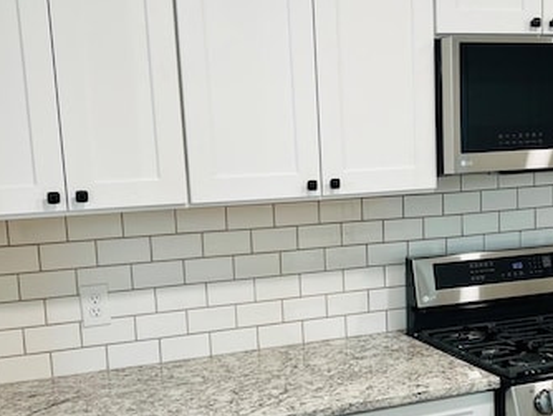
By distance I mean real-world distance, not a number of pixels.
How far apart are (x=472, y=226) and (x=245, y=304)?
87 centimetres

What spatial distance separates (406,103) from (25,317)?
1.29 metres

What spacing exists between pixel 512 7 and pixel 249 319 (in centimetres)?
129

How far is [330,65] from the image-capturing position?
7.62ft

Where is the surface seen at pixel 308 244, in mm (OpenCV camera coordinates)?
(108, 121, 2650)

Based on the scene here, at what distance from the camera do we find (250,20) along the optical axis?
225cm

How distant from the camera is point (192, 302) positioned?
2.55 meters

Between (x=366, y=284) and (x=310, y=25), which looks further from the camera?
(x=366, y=284)

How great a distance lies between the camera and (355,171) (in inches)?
93.1

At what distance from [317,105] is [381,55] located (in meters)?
0.25

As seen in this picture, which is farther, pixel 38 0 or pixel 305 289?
pixel 305 289

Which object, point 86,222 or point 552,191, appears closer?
point 86,222

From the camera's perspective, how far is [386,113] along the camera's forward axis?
2.38 m

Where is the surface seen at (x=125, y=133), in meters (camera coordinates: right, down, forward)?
(-0.40, -0.19, 2.18)

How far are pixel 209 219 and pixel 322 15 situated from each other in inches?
28.3

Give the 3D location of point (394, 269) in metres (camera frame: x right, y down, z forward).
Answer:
(0.41, 0.21, 2.74)

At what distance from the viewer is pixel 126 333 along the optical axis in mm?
2499

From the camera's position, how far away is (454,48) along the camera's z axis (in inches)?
93.4

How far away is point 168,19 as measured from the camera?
2.19m

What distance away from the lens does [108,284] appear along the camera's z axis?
2481 millimetres

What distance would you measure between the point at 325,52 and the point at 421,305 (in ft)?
2.96
